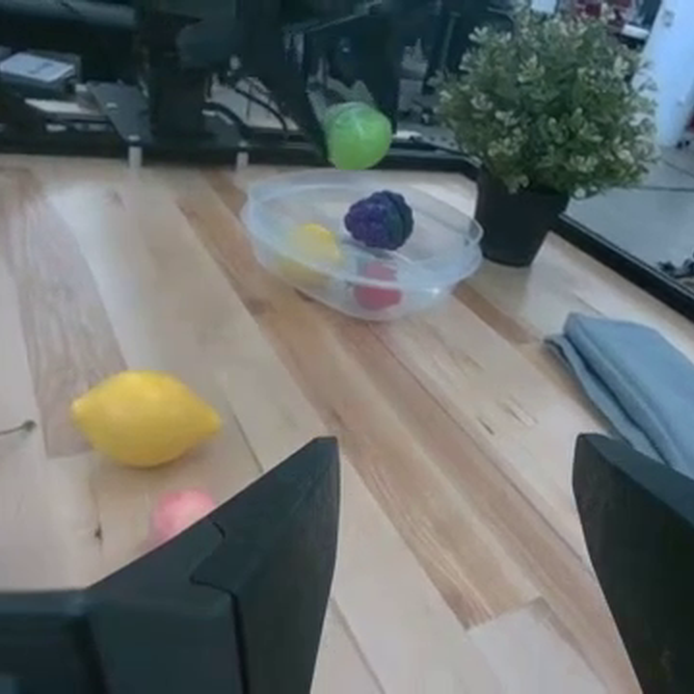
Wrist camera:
Give me the range from the camera to the lemon at [147, 421].
A: 14 centimeters
B: 27 centimeters
B
which way to nudge the arm for the lemon at [147, 421], left or right
A: right
B: left
B
